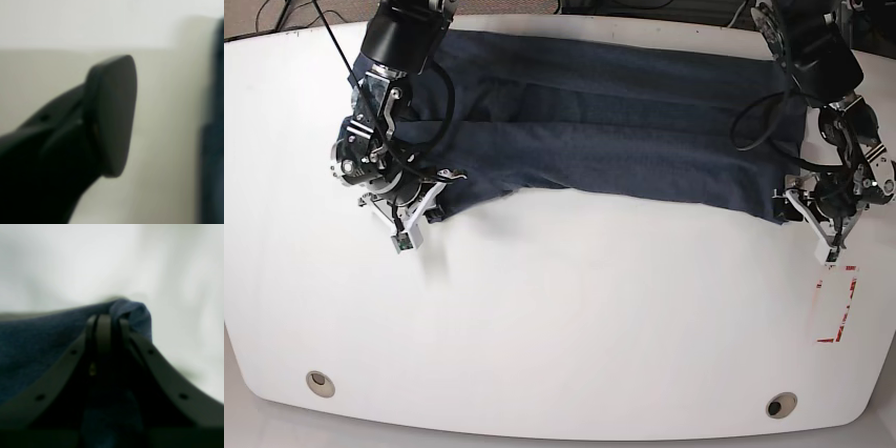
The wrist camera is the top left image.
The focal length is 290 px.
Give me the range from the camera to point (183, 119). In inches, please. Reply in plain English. The z-distance from the camera to point (183, 119) is 5.7 in.
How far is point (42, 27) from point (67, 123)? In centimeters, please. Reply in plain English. The distance of point (42, 27) from point (67, 123) is about 8.7 cm.
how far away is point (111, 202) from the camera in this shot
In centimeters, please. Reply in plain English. The depth of point (111, 202) is 16.2 cm.
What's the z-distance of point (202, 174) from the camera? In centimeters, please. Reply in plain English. The distance from the camera to point (202, 174) is 14.4 cm.
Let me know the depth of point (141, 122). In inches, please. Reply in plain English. Point (141, 122) appears at a camera distance of 5.9 in.
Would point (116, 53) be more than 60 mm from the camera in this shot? Yes
